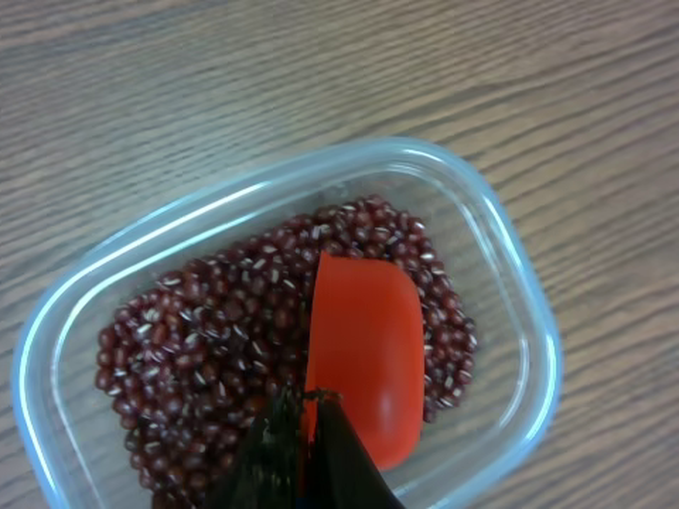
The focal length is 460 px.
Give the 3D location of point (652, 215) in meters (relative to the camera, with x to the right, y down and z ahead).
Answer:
(0.162, -0.020, 0.246)

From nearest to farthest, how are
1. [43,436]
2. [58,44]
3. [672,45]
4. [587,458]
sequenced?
[43,436]
[58,44]
[587,458]
[672,45]

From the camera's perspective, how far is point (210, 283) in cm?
16.0

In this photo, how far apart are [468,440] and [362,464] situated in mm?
172

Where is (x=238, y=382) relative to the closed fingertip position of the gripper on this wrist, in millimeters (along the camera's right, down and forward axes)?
(-29, 9, 59)

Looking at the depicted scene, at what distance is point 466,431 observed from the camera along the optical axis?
21.8 centimetres

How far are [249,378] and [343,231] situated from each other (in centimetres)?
6.3

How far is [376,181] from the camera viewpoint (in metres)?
0.16

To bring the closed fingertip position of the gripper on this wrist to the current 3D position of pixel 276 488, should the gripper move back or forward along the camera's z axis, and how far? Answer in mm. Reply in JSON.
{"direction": "back", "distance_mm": 35}

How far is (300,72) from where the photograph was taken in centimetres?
21.7

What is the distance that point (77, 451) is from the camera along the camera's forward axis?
0.13m

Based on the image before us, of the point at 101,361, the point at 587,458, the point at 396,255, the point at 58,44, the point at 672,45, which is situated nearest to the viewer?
the point at 101,361

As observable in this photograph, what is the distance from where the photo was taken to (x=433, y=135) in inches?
8.93

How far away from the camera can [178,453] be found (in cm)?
15.7

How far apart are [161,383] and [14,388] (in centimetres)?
4.7

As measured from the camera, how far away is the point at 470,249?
162 mm

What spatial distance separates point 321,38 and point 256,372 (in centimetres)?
16.0

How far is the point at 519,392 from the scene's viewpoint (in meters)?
0.15

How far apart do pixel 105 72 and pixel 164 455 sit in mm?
165

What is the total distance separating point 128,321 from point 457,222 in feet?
0.40

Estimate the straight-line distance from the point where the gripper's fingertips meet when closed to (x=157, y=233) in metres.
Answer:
0.07

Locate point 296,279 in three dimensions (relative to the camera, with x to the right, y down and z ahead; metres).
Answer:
(-0.016, 0.009, 0.164)

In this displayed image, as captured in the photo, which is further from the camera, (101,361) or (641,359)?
(641,359)

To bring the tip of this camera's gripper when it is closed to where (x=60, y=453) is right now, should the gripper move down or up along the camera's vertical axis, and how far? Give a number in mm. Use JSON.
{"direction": "down", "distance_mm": 21}

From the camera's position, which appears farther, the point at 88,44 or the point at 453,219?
the point at 88,44

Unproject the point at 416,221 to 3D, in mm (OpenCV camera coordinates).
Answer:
(29, -13, 179)

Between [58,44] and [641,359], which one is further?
[641,359]
